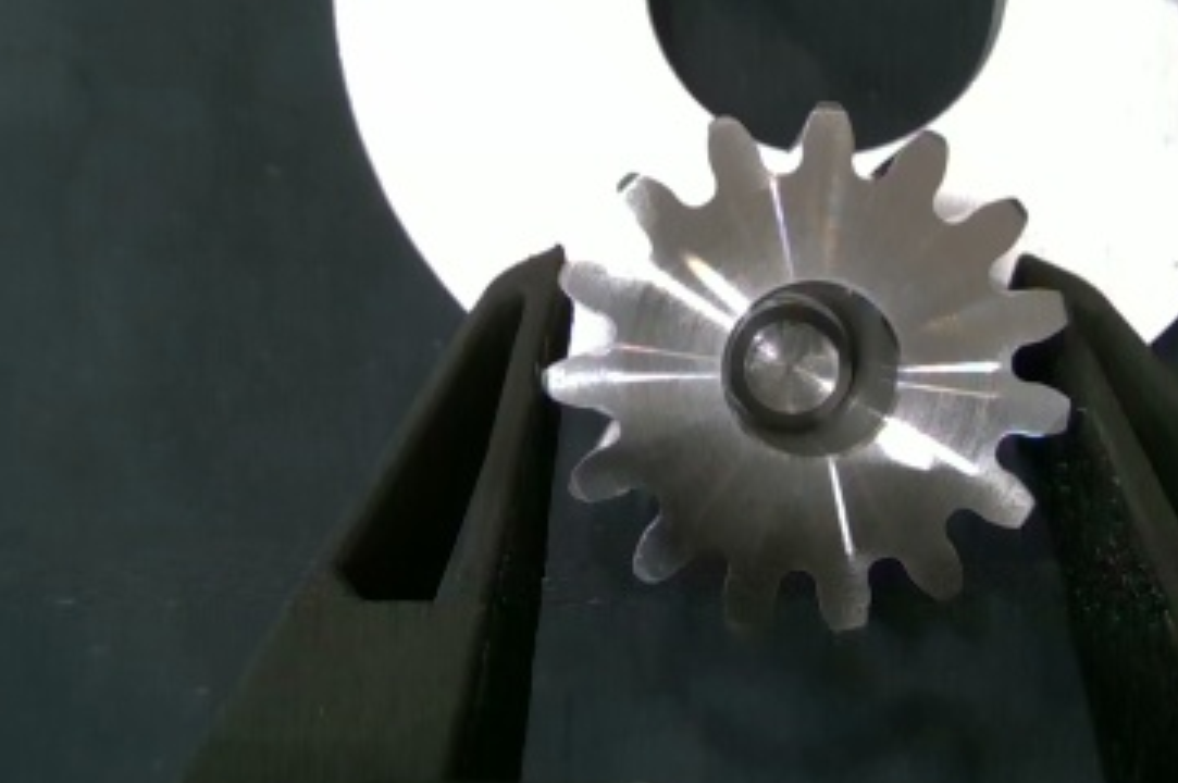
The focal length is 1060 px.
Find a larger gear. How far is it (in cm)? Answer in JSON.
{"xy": [810, 393], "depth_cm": 9.7}
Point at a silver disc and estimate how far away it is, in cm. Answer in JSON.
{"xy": [1124, 112], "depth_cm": 14.4}
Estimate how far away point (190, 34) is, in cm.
15.4
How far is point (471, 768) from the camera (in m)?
0.07
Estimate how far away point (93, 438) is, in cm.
15.5
